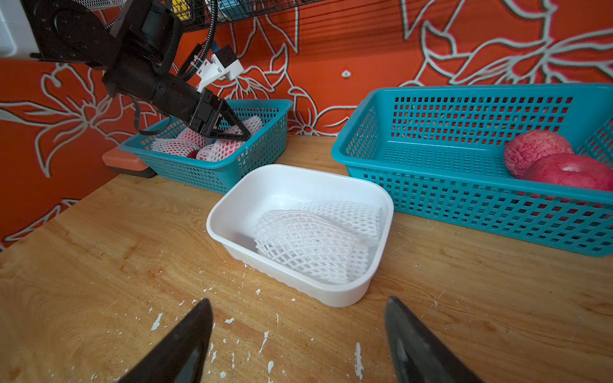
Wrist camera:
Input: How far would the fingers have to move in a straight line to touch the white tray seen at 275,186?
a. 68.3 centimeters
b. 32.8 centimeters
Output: b
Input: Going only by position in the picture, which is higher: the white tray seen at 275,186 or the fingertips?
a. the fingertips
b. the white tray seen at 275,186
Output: b
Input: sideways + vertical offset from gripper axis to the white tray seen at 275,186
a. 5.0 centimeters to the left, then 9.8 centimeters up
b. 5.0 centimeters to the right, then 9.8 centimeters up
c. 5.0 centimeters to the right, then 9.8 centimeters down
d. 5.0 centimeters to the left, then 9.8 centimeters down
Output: d
